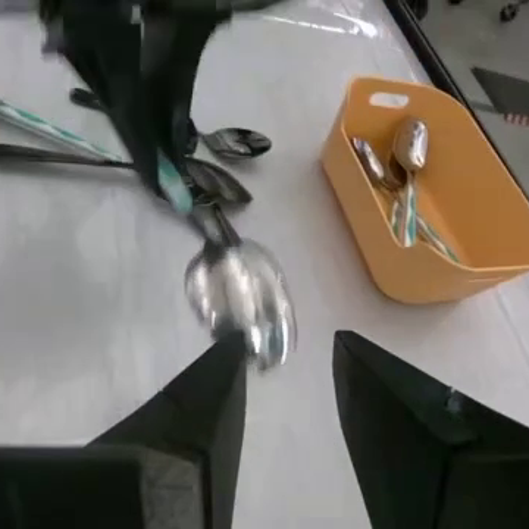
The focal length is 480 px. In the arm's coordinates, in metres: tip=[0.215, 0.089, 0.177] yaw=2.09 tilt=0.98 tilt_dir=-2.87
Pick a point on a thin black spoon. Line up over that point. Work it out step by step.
Thin black spoon: at (237, 144)
Where the gripper would land: (142, 474)
Gap right in the image ≈ 0.048 m
Gap up in the image ≈ 0.265 m
Image right, in the arm's axes = (cos(yaw), sin(yaw)) = (cos(2.09), sin(2.09)) = (-0.496, 0.868)
Image up, in the arm's axes = (-sin(yaw), cos(yaw)) = (-0.868, -0.496)
Move = gap right × image right + gap up × image up = 0.048 × (-0.496, 0.868) + 0.265 × (-0.868, -0.496) = (-0.254, -0.090) m
Goal = tip + move = (0.215, 0.089) + (-0.254, -0.090) = (-0.039, -0.001) m
Length of the move = √((-0.254)² + (-0.090)²) = 0.269 m
Lined up before the move (within 0.02 m)? 0.269 ≥ 0.02, so no
